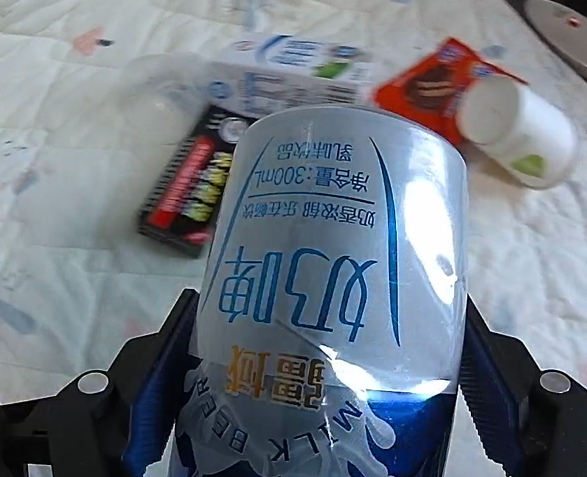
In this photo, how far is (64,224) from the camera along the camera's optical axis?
25.3cm

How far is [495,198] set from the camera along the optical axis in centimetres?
30.5

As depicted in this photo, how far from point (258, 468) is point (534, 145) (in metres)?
0.269

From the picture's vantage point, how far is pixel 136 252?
25.2 centimetres

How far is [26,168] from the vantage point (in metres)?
0.268

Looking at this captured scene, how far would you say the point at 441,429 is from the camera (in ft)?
0.268

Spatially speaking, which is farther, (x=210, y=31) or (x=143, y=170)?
(x=210, y=31)

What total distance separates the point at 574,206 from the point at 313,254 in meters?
0.326

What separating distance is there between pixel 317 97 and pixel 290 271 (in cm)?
20.5

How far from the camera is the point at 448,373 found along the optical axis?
85 mm

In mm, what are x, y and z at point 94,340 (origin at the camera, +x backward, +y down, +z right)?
(-222, 60, -112)

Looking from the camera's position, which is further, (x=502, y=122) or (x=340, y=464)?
(x=502, y=122)

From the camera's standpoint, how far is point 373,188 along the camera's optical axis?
0.086m

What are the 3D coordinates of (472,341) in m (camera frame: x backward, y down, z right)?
(-0.094, 0.025, 0.041)

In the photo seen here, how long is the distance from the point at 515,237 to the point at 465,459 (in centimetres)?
16.5

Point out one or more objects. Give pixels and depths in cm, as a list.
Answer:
- blue can (322, 336): 7.9 cm

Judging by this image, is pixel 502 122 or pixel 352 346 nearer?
pixel 352 346

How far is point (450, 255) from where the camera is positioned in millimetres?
92
